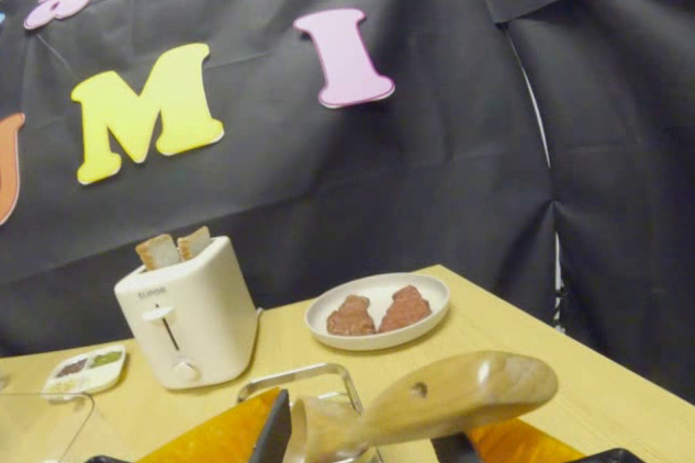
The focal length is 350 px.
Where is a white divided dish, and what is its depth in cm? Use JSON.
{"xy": [88, 379], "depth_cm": 38.4}
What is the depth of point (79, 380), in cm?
38.0
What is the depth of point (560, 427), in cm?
20.3
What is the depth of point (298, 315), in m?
0.538
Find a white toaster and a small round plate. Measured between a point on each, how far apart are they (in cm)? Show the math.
White toaster: pixel (186, 300), depth ≈ 33.8 cm
Small round plate: pixel (381, 285), depth ≈ 54.1 cm
Difference in the image plane ≈ 22.1 cm
Depth difference = 54.1 − 33.8 = 20.3 cm
Straight-line distance = √(difference in the image plane² + depth difference²) = √(22.1² + 20.3²) = 30.0 cm
